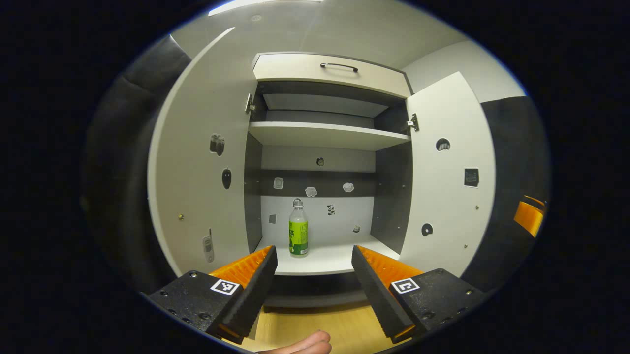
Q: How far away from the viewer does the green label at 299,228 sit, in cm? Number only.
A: 46.3
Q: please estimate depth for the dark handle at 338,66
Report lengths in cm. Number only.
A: 36.0
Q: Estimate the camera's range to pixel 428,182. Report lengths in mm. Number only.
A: 328
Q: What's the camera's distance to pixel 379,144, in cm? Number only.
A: 52.4
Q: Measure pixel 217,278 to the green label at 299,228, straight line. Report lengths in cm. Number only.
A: 41.0
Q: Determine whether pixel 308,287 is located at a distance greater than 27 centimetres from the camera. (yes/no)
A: yes
